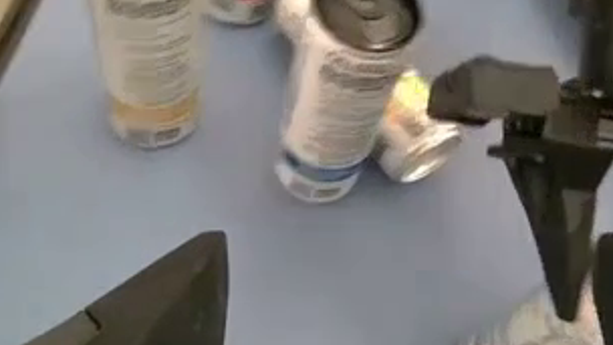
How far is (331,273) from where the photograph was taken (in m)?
0.400

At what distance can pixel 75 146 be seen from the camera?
41.6 cm

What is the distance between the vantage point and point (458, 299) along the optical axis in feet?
1.322

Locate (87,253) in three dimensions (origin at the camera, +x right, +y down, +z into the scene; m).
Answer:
(-0.124, 0.046, 0.385)

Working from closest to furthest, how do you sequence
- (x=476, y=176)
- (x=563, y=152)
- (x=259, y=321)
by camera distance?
(x=563, y=152), (x=259, y=321), (x=476, y=176)

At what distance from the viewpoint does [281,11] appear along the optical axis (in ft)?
1.504

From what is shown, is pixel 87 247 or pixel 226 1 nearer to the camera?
pixel 87 247

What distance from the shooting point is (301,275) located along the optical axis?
0.397 metres

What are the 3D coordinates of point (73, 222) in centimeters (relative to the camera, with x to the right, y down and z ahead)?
(-13.4, 2.9, 39.2)

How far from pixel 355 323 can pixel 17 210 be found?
20.7 cm

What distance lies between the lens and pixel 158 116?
0.390 meters

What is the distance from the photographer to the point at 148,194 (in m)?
0.407

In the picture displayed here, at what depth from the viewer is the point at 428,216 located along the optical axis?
42.9cm

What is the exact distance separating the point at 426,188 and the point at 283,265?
0.113m

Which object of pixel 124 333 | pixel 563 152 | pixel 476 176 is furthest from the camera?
pixel 476 176

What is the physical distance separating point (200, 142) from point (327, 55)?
156 millimetres

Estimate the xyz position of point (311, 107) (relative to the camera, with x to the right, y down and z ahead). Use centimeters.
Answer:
(0.3, -3.3, 33.4)

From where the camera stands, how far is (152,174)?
0.414 meters

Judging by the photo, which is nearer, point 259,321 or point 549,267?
point 549,267

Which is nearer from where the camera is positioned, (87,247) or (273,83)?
(87,247)

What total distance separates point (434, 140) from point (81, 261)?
217 mm

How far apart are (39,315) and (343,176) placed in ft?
0.601
